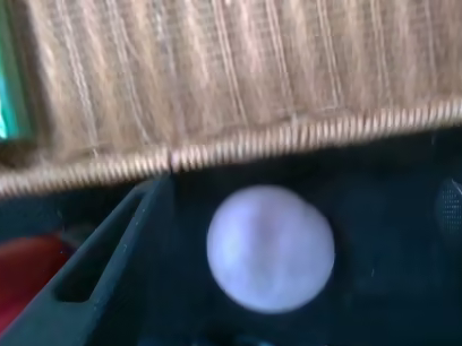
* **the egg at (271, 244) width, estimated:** 6.6cm
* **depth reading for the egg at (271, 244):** 17.8cm
